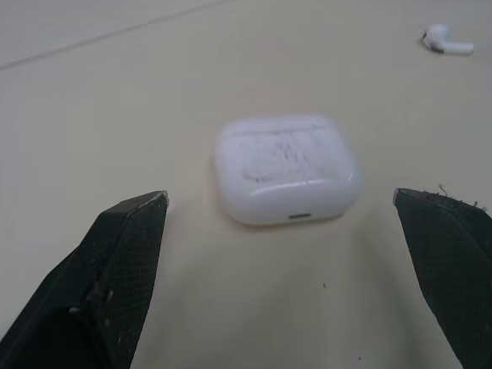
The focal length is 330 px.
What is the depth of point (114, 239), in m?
0.066
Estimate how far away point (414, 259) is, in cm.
9.1
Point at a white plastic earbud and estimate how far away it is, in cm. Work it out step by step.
Pixel: (436, 35)
Edge pixels: (426, 29), (462, 54)
Span in pixels = sqrt((462 - 426)^2 + (54 - 29)^2) = 44 px
Physical span ≈ 2.7 cm
Depth = focal length * physical span / span in pixels = 330 * 2.7 / 44 = 20.3 cm
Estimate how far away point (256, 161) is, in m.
0.110
